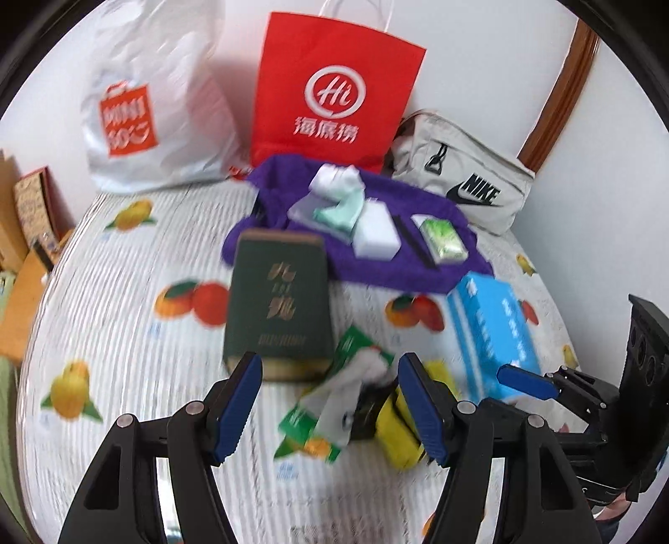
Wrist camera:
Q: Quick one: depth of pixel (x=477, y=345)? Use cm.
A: Around 24.6 cm.
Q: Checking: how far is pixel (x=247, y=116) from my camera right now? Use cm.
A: Around 38.6 cm.
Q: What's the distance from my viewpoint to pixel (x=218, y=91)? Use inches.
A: Around 9.7 in.
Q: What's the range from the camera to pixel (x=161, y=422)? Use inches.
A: Around 2.6 in.
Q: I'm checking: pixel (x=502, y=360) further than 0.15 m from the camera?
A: Yes.
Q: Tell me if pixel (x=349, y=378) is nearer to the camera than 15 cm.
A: No.
